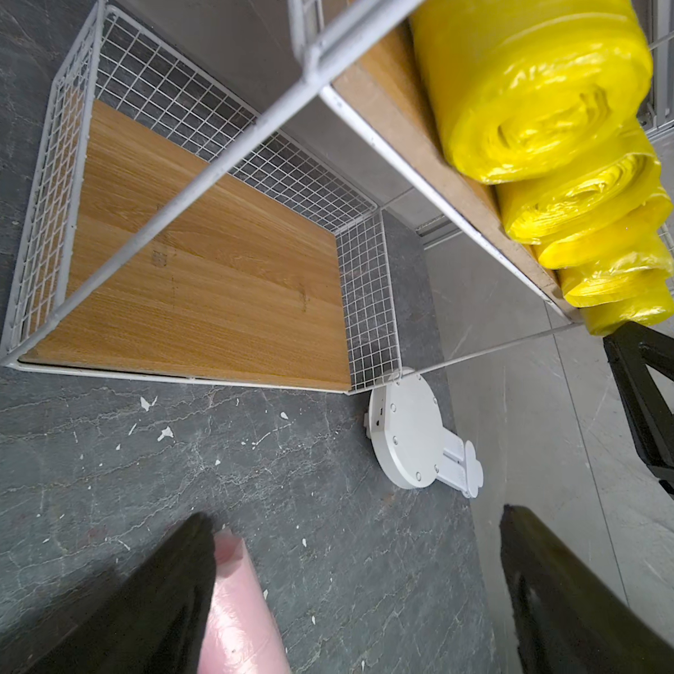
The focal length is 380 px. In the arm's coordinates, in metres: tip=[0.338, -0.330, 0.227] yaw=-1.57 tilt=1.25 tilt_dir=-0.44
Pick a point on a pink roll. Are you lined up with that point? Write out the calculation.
Pink roll: at (238, 613)
Going straight down, the gripper lands at: (53, 559)
Gap right in the picture ≈ 0.094 m
Gap up in the picture ≈ -0.025 m
Picture right, in the arm's axes = (cos(yaw), sin(yaw)) = (cos(-1.57), sin(-1.57)) = (0.001, -1.000)
Picture up, in the arm's axes = (-sin(yaw), cos(yaw)) = (1.000, 0.001)
Move = gap right × picture right + gap up × picture up = 0.094 × (0.001, -1.000) + (-0.025) × (1.000, 0.001) = (-0.025, -0.094) m
Goal = tip + move = (0.338, -0.330) + (-0.025, -0.094) = (0.313, -0.424) m
Length of the move = √((-0.025)² + (-0.094)²) = 0.097 m
Lined up (within 0.02 m)? 0.097 ≥ 0.02, so no
